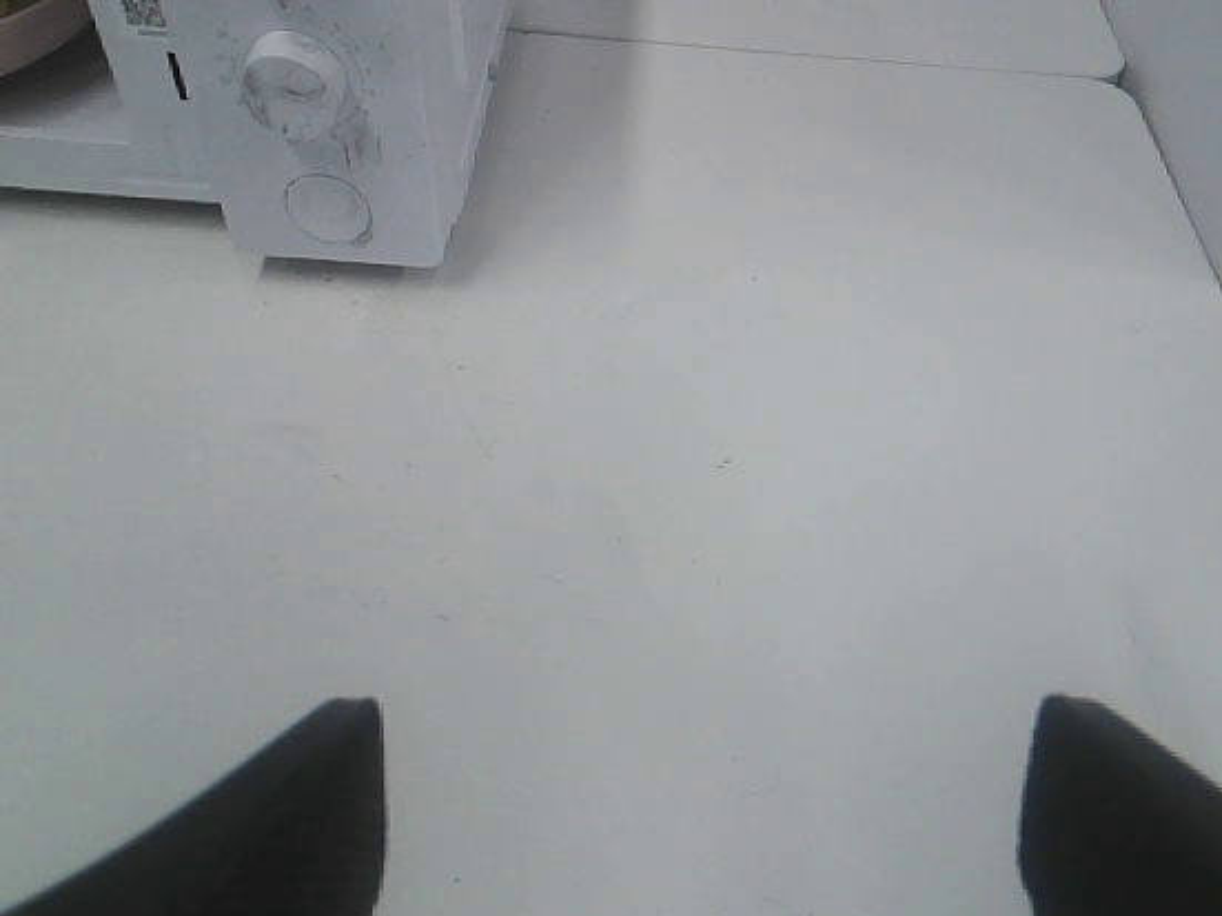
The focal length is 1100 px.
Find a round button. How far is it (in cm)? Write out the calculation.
Location: (327, 209)
Opposite edges: (287, 209), (369, 209)
Span in pixels = 369 - 287 = 82 px
Physical span ~ 3.6 cm
Depth = focal length * physical span / span in pixels = 1100 * 3.6 / 82 = 48.3 cm
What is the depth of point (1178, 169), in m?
0.641
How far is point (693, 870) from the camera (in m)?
0.359
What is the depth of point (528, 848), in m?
0.359
